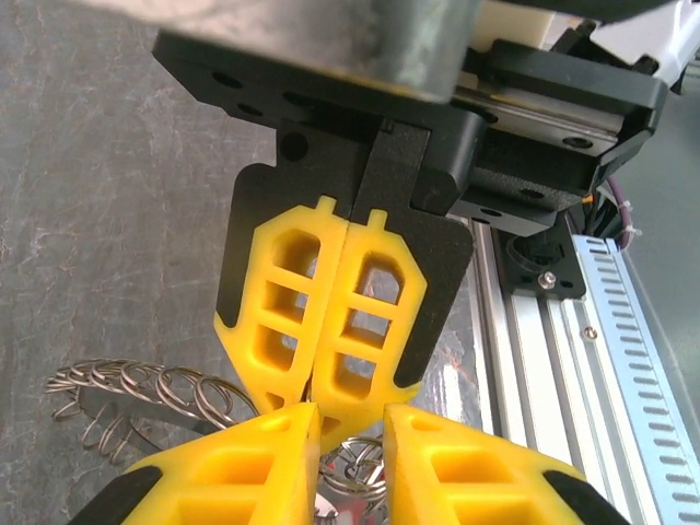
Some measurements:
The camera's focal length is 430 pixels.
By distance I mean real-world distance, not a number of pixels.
line length pixel [235, 171] to pixel [650, 409] = 14.8 inches
nearer item, pixel [235, 171] vs pixel [288, 121] = Pixel [288, 121]
Euclidean pixel [288, 121]–pixel [672, 217] = 18.8 inches
pixel [358, 228] observed depth = 3.6 inches
